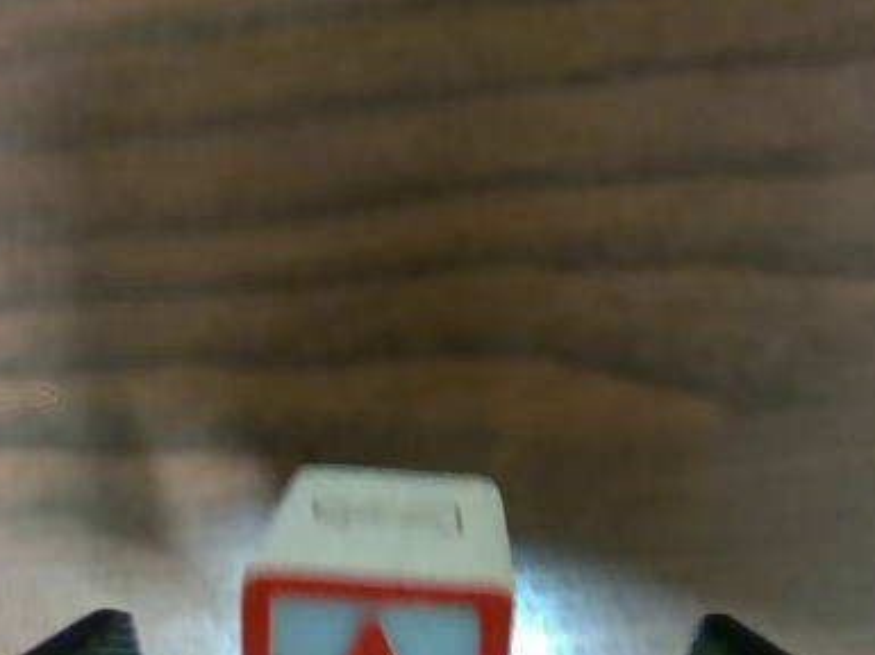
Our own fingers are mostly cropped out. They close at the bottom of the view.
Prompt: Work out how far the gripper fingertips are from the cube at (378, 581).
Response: The cube at (378, 581) is 20 millimetres away.

